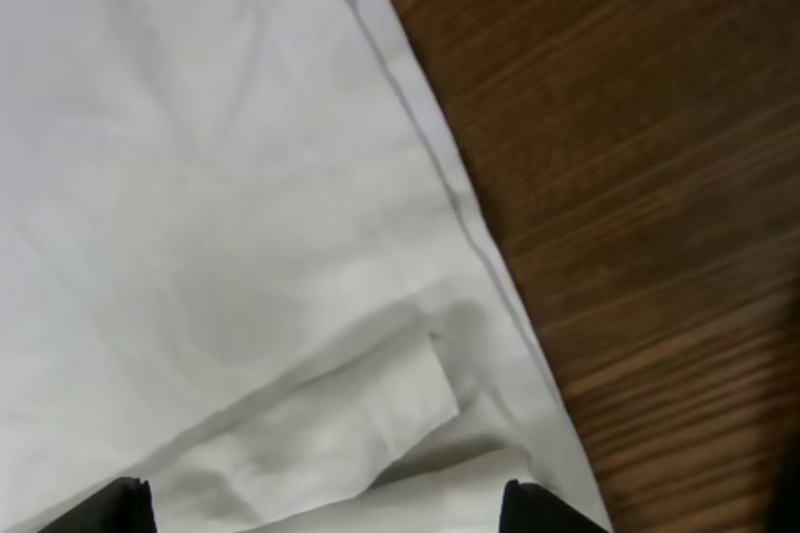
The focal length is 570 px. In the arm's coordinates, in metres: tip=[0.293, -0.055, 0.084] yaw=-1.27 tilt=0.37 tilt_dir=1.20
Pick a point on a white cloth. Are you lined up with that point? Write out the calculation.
White cloth: pixel (128, 214)
Spot straight below the gripper: (409, 359)
Gap right in the image ≈ -0.105 m
Gap up in the image ≈ 0.042 m
Image right, in the arm's axes = (cos(yaw), sin(yaw)) = (cos(-1.27), sin(-1.27)) = (0.296, -0.955)
Image up, in the arm's axes = (-sin(yaw), cos(yaw)) = (0.955, 0.296)
Move = gap right × image right + gap up × image up = -0.105 × (0.296, -0.955) + 0.042 × (0.955, 0.296) = (0.009, 0.113) m
Target = tip + move = (0.293, -0.055) + (0.009, 0.113) = (0.302, 0.058) m
Length of the move = √(0.009² + 0.113²) = 0.113 m
Lined up (within 0.02 m)? 0.113 ≥ 0.02, so no
